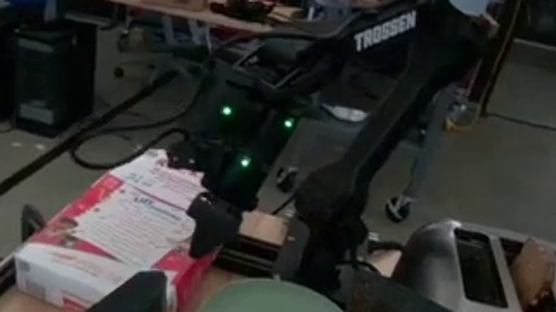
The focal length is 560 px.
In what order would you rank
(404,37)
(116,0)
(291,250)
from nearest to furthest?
(404,37) → (291,250) → (116,0)

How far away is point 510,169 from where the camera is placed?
3738 mm

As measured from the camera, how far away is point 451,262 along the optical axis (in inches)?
22.88

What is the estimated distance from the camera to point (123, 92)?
3.842m

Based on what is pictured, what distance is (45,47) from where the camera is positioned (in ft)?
9.419

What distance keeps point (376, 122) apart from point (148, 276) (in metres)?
0.664

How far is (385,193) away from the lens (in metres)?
3.105

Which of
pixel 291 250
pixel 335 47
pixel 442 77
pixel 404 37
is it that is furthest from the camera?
pixel 291 250

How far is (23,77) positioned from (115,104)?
0.735 m

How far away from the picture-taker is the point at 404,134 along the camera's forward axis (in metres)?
0.748

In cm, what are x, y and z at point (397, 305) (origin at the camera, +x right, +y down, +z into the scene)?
(1.8, 2.4, 8.9)

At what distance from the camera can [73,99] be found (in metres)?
3.157

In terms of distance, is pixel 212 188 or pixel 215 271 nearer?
pixel 212 188

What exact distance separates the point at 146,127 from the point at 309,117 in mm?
2915

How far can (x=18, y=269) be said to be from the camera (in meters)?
0.636

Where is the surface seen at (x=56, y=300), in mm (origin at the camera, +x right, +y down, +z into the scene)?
(-268, 174, 641)

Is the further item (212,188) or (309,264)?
(309,264)

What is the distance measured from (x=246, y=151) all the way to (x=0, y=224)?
1.998 m

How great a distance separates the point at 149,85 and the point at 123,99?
380 mm

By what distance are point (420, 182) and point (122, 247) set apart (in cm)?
261.7

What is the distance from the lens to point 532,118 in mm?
4686

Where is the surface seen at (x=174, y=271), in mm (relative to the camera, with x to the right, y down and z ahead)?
(-127, 139, 661)

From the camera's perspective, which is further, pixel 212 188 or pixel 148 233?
pixel 148 233
